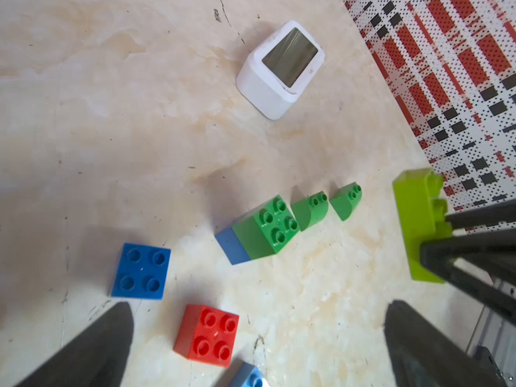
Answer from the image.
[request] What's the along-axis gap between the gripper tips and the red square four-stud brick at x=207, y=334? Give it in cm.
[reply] 5.1 cm
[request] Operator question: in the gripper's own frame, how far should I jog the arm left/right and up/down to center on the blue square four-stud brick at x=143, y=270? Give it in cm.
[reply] left: 7.7 cm; down: 4.8 cm
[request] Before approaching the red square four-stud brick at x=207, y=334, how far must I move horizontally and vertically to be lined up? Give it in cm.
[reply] left: 3.5 cm; down: 9.1 cm
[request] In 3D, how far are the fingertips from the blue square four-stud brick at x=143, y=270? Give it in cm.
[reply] 11.1 cm
